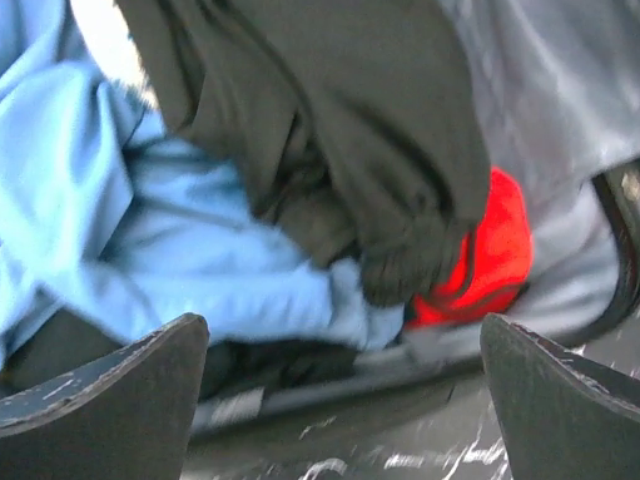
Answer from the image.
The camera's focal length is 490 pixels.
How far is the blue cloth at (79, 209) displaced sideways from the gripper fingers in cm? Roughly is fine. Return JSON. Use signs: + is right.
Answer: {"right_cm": -10}
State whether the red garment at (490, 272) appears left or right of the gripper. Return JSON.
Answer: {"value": "right"}
